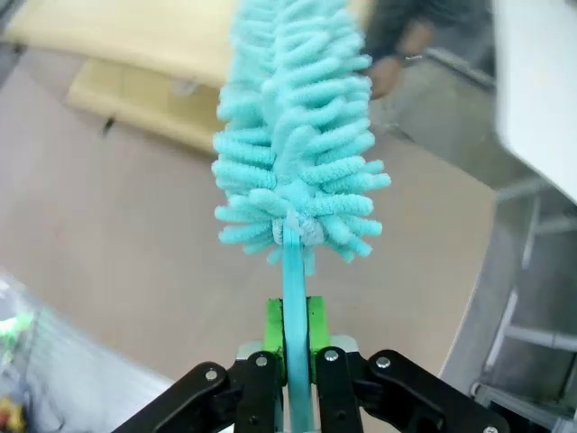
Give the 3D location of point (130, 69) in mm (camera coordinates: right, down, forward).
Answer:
(-240, -231, 412)

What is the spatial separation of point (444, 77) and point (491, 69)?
1.163 feet

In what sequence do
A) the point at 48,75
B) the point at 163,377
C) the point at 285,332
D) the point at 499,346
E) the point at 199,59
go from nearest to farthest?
the point at 285,332, the point at 199,59, the point at 163,377, the point at 48,75, the point at 499,346

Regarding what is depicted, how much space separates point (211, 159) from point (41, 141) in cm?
40.6

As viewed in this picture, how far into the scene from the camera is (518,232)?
1.53 metres

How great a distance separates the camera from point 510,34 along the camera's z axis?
66.9 centimetres

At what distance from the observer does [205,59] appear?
0.23 m

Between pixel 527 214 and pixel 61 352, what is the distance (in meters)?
2.21

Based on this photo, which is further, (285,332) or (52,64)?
(52,64)

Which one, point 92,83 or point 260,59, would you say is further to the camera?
point 92,83

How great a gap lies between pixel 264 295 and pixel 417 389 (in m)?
0.48

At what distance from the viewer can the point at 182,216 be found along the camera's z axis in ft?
1.81

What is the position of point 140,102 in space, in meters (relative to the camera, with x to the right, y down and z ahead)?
(-0.211, -0.170, 0.406)

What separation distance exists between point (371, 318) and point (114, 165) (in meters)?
0.56

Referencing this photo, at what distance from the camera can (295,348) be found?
114mm

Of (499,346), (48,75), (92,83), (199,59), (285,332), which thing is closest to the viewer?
(285,332)

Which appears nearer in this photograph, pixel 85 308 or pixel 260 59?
pixel 260 59

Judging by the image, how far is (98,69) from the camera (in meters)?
0.41

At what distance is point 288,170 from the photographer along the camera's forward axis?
0.12 meters

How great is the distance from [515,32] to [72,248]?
1.26 m

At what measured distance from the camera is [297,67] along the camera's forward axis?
0.13 metres

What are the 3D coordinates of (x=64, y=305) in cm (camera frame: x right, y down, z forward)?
(-43.7, 16.1, 51.2)

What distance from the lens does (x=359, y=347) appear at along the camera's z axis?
543mm
